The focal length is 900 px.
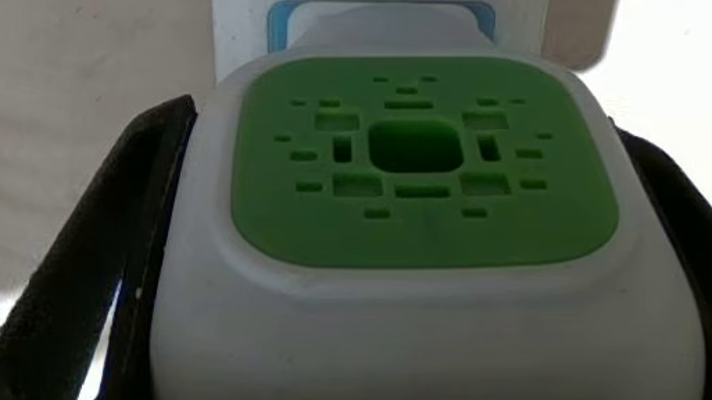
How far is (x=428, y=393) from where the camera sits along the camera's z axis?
7.3 cm

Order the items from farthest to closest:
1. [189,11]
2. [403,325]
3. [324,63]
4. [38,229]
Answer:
[38,229]
[189,11]
[324,63]
[403,325]

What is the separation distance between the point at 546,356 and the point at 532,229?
0.01 m

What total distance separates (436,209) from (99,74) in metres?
0.13

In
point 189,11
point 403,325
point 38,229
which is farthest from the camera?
point 38,229

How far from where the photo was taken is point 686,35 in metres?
0.19

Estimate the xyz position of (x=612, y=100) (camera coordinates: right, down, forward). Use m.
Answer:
(0.057, -0.022, 0.200)

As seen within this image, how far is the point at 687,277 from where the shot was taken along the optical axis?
9.2 cm

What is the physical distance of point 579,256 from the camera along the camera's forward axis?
0.256 ft

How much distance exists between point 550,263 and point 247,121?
34 mm

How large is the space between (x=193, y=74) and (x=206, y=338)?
4.78 inches

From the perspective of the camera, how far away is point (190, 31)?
182mm

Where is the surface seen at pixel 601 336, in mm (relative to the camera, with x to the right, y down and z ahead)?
(20, 11, 75)

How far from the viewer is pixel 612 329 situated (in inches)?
2.97

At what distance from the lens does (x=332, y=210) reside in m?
0.08

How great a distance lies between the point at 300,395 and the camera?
73 millimetres

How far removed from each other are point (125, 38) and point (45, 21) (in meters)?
0.02

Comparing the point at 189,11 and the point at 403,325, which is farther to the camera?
the point at 189,11

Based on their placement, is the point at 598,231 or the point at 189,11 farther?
the point at 189,11

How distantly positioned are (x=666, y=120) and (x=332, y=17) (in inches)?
4.03

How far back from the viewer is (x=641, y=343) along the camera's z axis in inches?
3.00

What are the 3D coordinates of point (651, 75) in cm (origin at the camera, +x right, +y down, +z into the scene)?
(6.4, -2.7, 19.7)

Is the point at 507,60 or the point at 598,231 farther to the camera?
the point at 507,60
